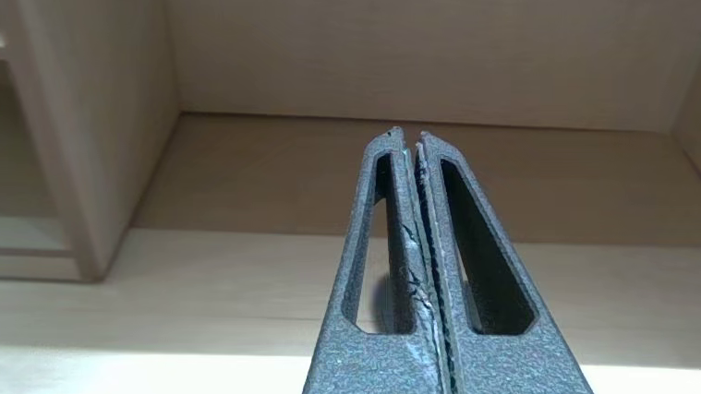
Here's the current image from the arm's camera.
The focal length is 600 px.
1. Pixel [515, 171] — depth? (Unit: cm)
Approximately 125.4 cm.
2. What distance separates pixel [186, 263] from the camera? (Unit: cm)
104.6 cm, roughly.
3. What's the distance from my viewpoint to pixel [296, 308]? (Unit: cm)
The depth is 97.7 cm.
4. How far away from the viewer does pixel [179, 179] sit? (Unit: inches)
That's 47.8 in.
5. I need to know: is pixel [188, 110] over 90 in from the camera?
No
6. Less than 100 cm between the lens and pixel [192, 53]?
No
